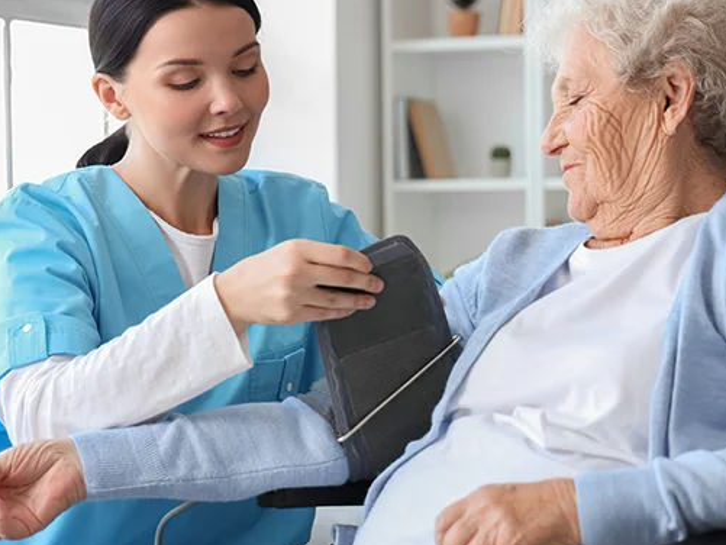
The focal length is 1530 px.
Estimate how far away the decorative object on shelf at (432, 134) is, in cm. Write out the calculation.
Edge pixels: (418, 98), (442, 179)
Actual size ≈ 23.5 cm
Size in pixels = √((442 − 418)² + (179 − 98)²) = 84 px
Distance from the camera = focal length × actual size / size in pixels = 1530 × 23.5 / 84 = 428.0 cm
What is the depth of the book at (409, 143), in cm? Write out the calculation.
Edge pixels: (402, 96), (411, 180)
Actual size ≈ 23.1 cm
Size in pixels = √((411 − 402)² + (180 − 96)²) = 84 px
Distance from the camera = focal length × actual size / size in pixels = 1530 × 23.1 / 84 = 420.8 cm
